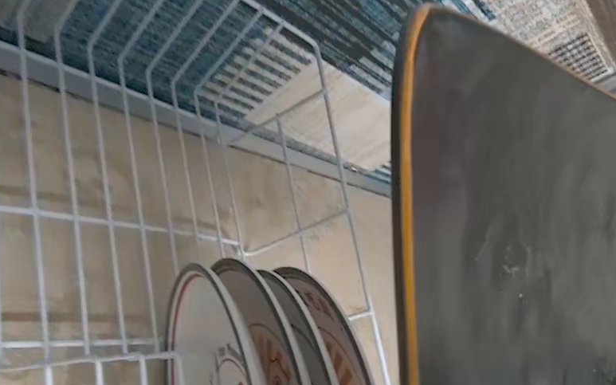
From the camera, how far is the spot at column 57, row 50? 0.433 m
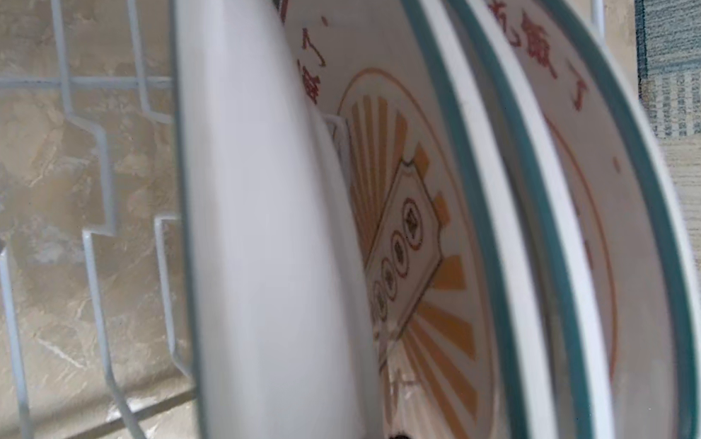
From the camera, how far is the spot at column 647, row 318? 0.092 m
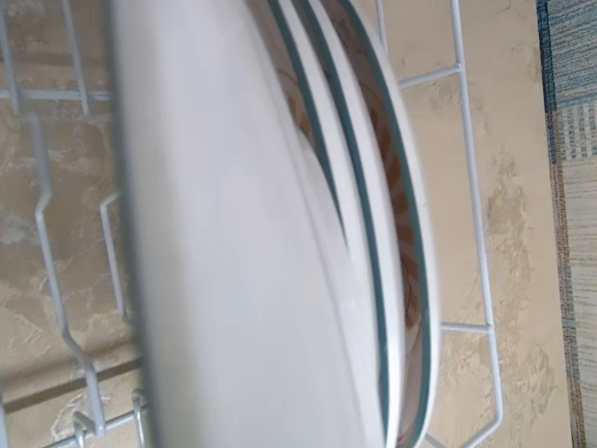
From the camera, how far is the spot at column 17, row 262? 0.231 m
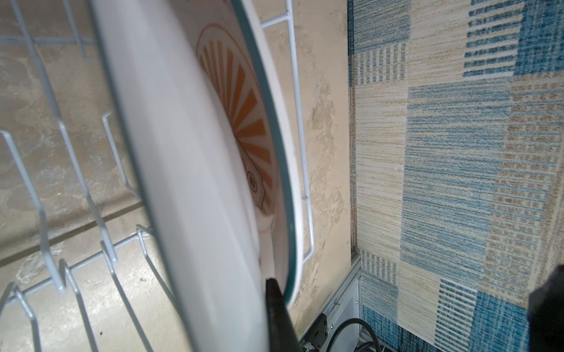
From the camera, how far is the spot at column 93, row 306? 0.184 m
